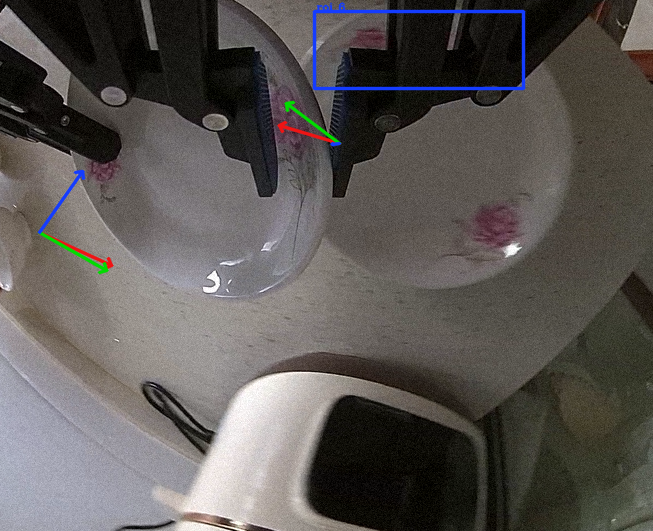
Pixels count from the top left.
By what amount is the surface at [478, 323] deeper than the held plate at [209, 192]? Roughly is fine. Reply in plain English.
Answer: Close to 0.06 m.
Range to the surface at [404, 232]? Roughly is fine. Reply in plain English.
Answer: I'd estimate 0.18 m.
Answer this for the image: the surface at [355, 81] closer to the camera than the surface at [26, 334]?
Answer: yes
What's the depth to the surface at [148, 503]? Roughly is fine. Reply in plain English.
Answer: That's 0.28 m.
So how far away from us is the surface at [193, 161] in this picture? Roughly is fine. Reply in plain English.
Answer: About 0.14 m.
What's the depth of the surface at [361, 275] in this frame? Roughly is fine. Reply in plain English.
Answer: I'd estimate 0.21 m.
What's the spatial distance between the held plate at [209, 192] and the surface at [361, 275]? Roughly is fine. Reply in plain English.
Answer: 0.11 m or so.
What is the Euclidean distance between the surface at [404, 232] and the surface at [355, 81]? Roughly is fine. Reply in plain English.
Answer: Around 0.12 m, point to point.
